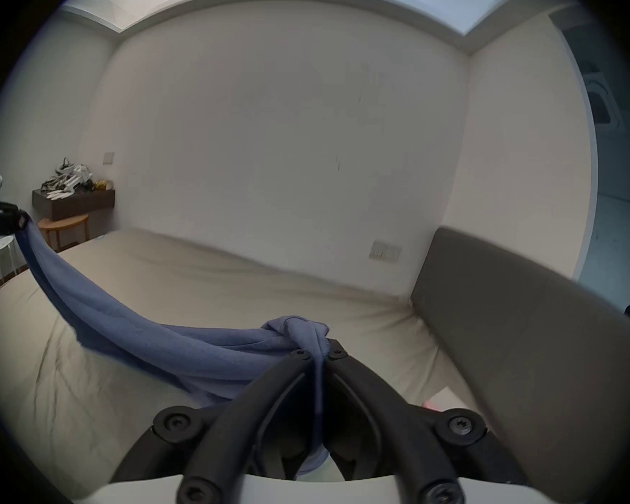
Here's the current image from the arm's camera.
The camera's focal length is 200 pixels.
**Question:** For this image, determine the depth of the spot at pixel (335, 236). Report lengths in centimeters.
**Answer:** Somewhere near 108.6 centimeters.

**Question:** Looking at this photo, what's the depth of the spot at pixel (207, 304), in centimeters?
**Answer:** 66.5 centimeters from the camera.

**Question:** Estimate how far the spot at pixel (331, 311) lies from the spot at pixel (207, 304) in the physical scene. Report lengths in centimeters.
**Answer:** It comes to 50.7 centimeters.

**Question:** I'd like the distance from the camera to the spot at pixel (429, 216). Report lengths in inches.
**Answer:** I'd estimate 40.8 inches.

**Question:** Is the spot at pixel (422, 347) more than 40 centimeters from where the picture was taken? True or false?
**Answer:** True

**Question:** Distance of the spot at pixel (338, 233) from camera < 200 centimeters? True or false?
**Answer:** True

